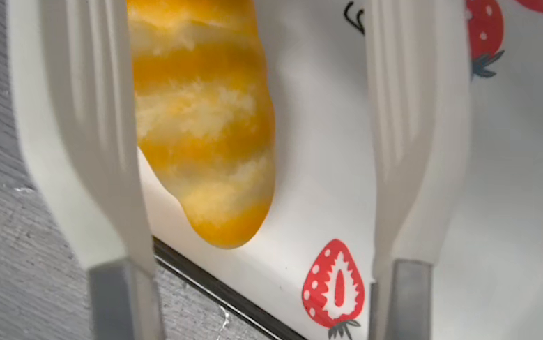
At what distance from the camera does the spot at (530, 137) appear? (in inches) About 8.5 in from the camera.
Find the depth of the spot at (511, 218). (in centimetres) The camera is 21.7 cm from the spot at (511, 218).
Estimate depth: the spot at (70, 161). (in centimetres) 7.0 cm from the camera.
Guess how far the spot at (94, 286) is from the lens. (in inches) Approximately 2.7 in.
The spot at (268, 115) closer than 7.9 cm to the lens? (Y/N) N
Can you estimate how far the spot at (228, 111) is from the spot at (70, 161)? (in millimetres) That's roughly 110 mm.
